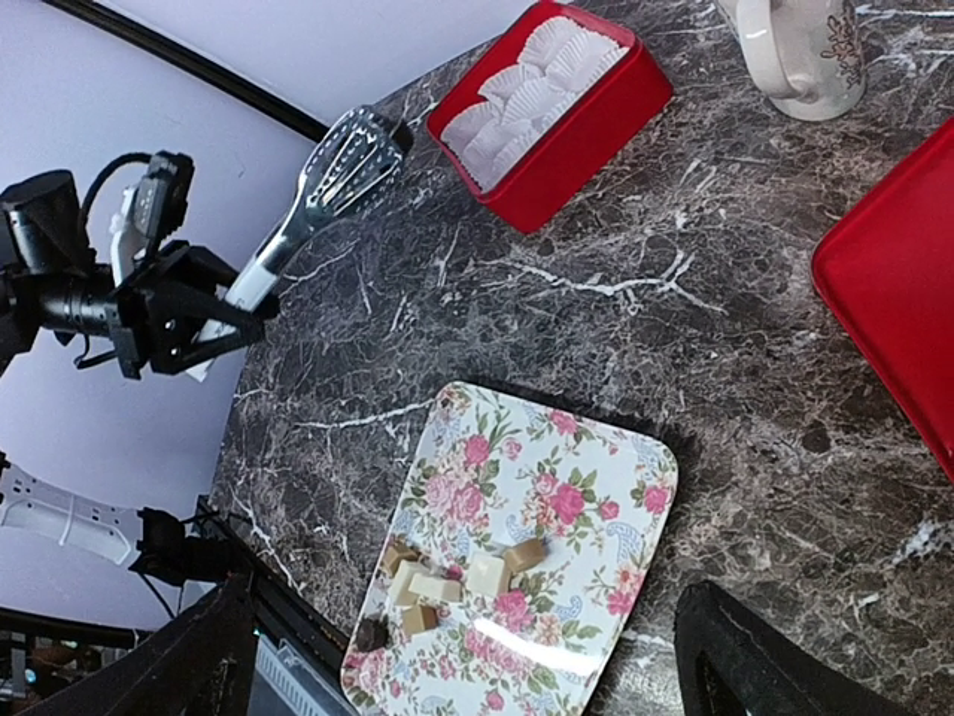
Prompt: how far the cream mug at (799, 44) from gripper fingers
In inches, please. Number only.
Response: 12.0

Prompt: The gripper needs to line up with the floral tray at (509, 470); what side-to-side move does that take (inches)? Number only. Positive means right.
Response: 1.2

Prompt: Find: distance between gripper tips and the red box at (634, 90). In inches, please. Number only.
Response: 14.5

